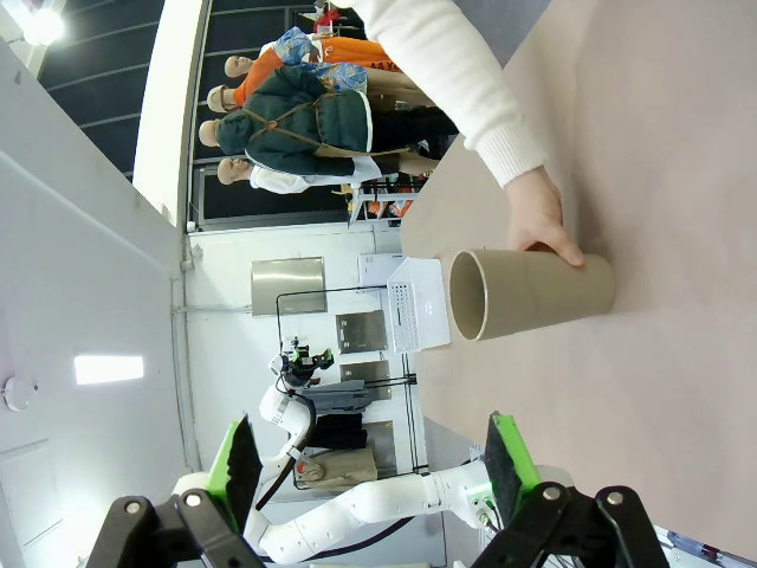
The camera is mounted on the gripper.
Question: Does the width of the cup at (532, 294) exceed 0.1 m?
1) No 2) Yes
Answer: 1

Question: How far back from the lens is the cup at (532, 294)?
1) 0.19 m 2) 0.37 m
Answer: 2

